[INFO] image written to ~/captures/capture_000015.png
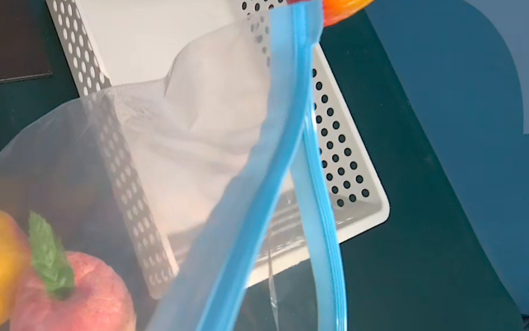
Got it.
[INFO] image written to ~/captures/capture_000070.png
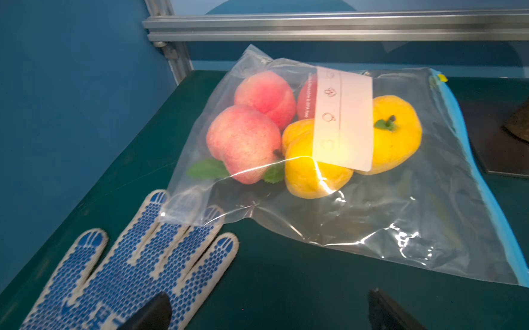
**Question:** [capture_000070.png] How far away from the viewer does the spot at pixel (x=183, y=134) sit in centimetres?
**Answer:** Close to 30.1 cm.

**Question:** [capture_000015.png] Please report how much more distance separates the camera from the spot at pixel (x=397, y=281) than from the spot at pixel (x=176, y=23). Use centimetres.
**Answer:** 9.2 cm.

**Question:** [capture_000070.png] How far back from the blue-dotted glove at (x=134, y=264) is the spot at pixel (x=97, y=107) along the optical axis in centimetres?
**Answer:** The spot at pixel (x=97, y=107) is farther by 13.5 cm.

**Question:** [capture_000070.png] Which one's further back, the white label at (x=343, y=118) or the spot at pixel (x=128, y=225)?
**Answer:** Looks like the spot at pixel (x=128, y=225).

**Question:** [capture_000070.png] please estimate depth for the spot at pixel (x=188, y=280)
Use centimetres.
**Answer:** Estimated at 16.8 cm.

